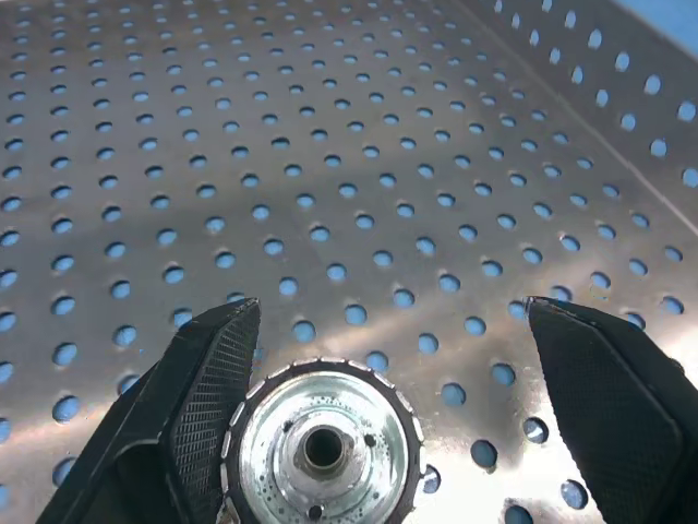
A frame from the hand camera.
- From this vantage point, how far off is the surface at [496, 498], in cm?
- 10.6 centimetres
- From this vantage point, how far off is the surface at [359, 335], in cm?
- 13.0 centimetres
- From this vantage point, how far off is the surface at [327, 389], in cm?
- 8.5 centimetres
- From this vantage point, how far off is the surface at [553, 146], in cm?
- 18.1 centimetres
